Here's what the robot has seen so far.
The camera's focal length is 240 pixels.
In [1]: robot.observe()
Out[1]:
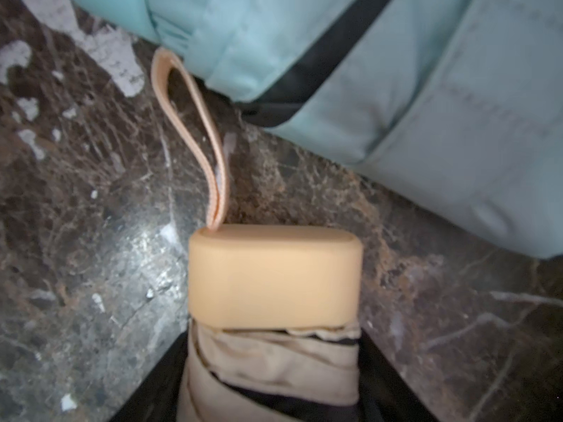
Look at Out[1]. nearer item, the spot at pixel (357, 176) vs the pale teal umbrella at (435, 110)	the pale teal umbrella at (435, 110)
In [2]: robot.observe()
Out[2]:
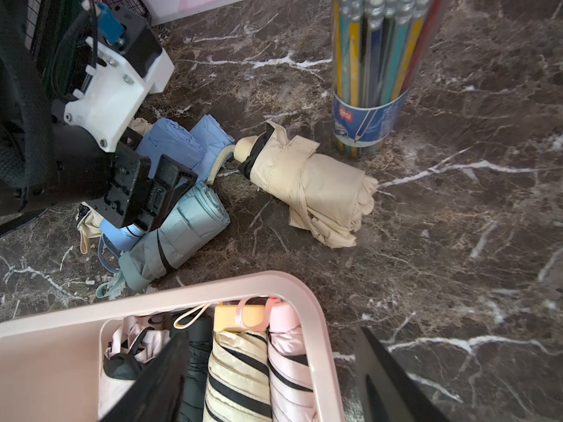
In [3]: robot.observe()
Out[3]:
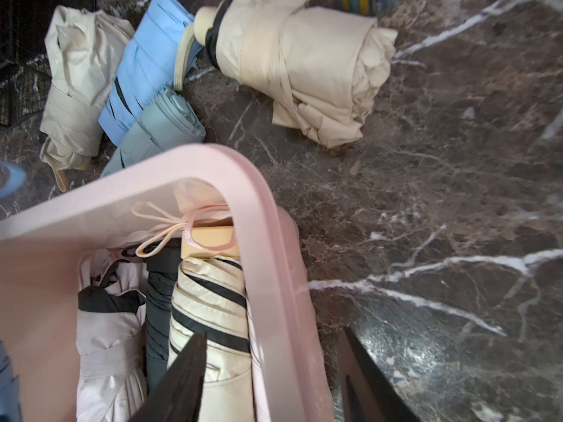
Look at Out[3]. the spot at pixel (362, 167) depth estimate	21 cm
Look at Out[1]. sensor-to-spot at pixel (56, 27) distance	7 cm
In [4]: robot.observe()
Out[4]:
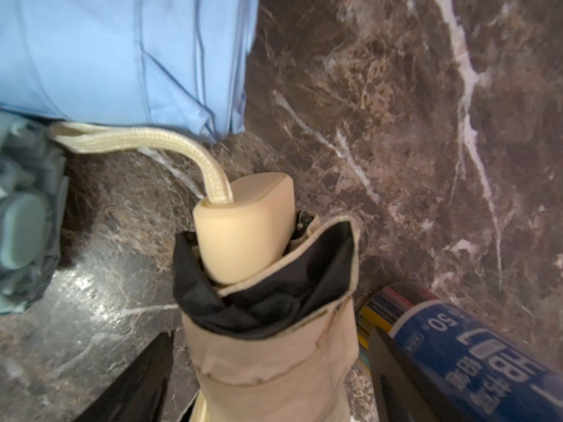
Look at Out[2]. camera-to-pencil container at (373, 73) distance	17 cm
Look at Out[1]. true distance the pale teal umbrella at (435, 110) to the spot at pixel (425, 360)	10 cm
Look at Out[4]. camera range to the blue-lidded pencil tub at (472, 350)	11 cm
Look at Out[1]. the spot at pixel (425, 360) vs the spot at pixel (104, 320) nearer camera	the spot at pixel (104, 320)
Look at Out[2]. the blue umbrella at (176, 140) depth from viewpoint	26 cm
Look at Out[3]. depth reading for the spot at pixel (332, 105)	17 cm
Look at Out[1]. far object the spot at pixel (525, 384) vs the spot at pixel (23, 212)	the spot at pixel (525, 384)
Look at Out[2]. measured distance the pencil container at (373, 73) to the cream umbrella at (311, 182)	10 cm
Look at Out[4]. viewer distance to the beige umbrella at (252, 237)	7 cm
